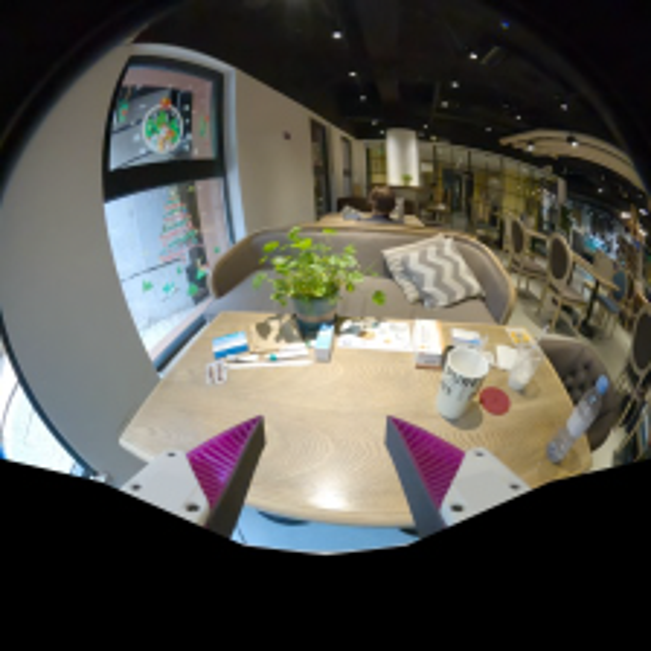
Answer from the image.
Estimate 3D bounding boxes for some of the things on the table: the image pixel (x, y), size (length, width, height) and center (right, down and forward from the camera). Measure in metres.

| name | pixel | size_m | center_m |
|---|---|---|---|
| white paper cup | [466, 370] | [0.101, 0.088, 0.128] | [0.277, 0.125, 0.461] |

